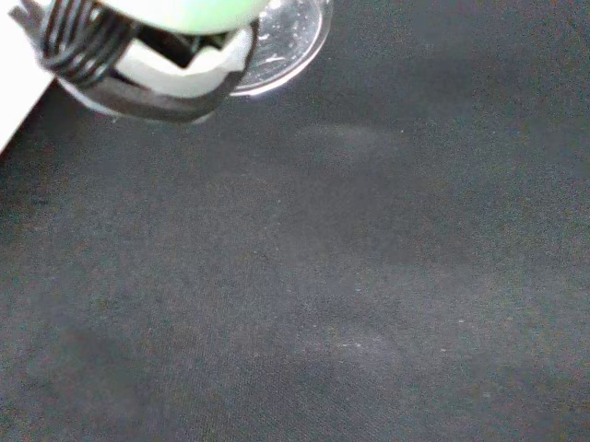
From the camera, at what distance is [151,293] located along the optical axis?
0.591 ft

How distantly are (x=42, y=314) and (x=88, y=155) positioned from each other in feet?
0.246

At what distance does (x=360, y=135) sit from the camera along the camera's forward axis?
0.793 feet

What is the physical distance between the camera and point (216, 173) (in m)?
0.221

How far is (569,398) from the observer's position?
0.162m

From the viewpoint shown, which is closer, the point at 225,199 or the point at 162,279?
the point at 162,279

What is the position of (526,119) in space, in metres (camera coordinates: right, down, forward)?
(0.103, -0.046, 0.256)

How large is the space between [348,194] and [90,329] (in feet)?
0.337

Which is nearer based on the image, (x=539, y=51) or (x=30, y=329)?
(x=30, y=329)

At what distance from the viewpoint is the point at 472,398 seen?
0.528ft

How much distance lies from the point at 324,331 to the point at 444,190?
0.082 metres

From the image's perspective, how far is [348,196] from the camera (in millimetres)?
215

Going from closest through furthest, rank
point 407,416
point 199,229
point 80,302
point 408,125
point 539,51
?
point 407,416, point 80,302, point 199,229, point 408,125, point 539,51

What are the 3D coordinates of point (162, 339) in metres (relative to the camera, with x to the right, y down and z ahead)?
(-0.040, 0.035, 0.169)

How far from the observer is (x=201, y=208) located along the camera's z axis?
0.678 feet

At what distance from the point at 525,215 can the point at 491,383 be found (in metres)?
0.075

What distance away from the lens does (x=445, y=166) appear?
0.230m

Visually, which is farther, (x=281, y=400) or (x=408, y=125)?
(x=408, y=125)

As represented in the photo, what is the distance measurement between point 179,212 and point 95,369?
65mm

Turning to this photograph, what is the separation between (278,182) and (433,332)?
3.25 inches

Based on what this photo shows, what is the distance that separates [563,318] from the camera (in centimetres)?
18.1

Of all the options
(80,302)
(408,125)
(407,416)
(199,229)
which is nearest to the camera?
(407,416)

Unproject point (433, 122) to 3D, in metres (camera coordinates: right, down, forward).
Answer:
(0.060, -0.045, 0.251)
